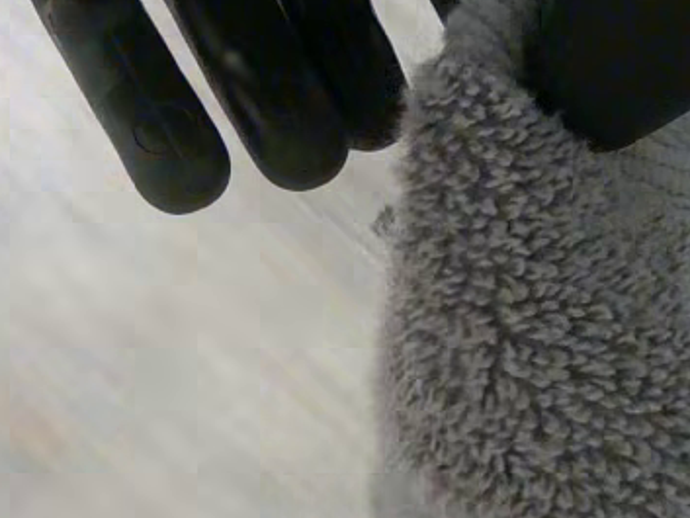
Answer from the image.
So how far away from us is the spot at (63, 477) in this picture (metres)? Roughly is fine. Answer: about 0.50 metres
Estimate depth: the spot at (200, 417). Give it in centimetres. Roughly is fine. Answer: about 52 centimetres
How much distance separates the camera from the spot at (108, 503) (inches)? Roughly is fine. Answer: about 20 inches
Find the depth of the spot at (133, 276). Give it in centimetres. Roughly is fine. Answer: about 54 centimetres
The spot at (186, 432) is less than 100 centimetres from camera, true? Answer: yes
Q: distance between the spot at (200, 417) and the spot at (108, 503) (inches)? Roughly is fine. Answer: about 3 inches
